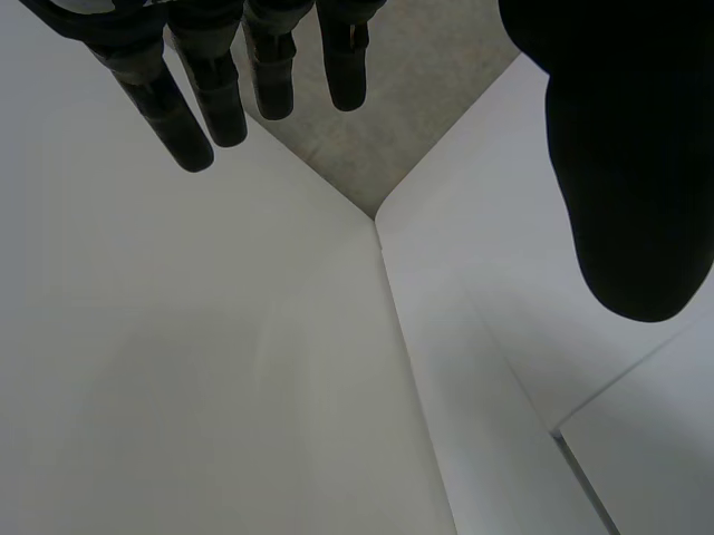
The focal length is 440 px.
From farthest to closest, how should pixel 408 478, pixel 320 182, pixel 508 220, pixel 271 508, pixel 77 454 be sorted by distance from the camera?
pixel 320 182
pixel 508 220
pixel 408 478
pixel 271 508
pixel 77 454

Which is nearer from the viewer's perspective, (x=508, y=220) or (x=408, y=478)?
(x=408, y=478)

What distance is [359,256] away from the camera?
0.515 metres

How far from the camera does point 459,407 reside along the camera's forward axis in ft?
0.978

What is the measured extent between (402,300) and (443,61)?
0.415 m

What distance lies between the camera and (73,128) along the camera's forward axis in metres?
0.277

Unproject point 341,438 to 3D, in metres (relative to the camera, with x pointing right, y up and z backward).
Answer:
(-0.009, -0.095, -0.247)

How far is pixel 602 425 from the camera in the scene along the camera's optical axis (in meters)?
0.216

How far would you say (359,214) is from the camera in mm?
694

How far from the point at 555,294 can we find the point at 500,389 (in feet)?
0.234

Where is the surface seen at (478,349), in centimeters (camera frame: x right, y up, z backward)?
(8.6, -5.6, -31.5)

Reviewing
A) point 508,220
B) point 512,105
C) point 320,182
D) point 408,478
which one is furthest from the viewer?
point 320,182

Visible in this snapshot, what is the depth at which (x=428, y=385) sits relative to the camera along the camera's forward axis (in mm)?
337

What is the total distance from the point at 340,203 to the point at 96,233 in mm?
455

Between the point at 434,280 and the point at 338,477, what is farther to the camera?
the point at 434,280

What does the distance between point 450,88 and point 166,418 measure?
645 mm

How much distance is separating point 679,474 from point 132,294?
25.8 cm

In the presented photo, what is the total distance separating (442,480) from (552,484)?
8.1 cm

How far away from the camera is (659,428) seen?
7.71 inches

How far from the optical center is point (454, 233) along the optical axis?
0.444 metres

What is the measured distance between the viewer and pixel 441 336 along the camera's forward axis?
0.360 metres

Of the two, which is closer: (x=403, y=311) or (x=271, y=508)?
(x=271, y=508)

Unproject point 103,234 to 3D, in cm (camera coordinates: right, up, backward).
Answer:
(-13.4, 1.9, -22.8)
